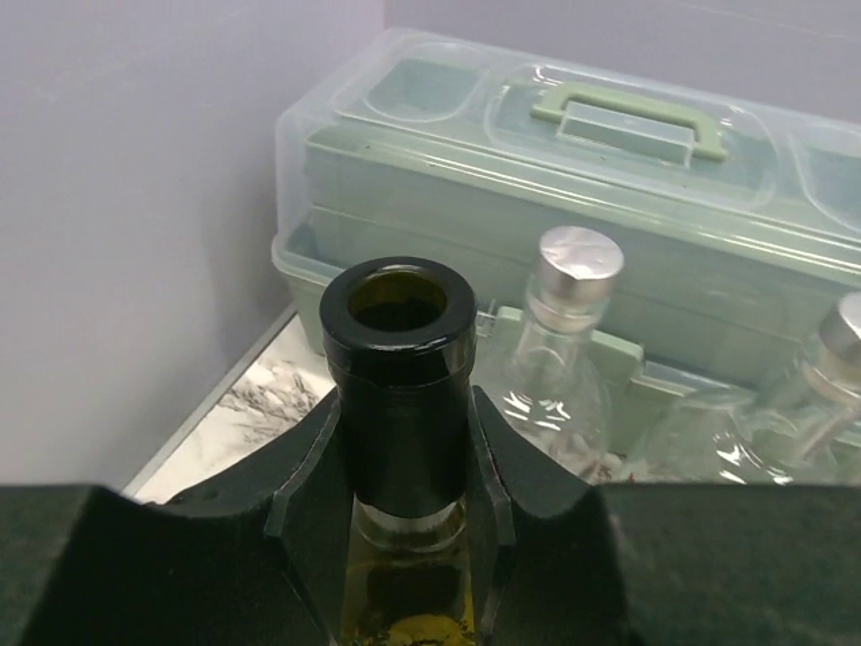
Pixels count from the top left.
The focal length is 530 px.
(1) Which horizontal direction in the frame leads the silver cap at (x=581, y=263) to the amber wine bottle?
Solution: Left
(2) The silver cap at (x=581, y=263) is the target. Does the amber wine bottle need to go farther from the camera or closer to it to reach it? Answer with one word.
Solution: Farther
(3) From this view, does the silver cap at (x=581, y=263) appear narrower than 0.04 m?
Solution: Yes
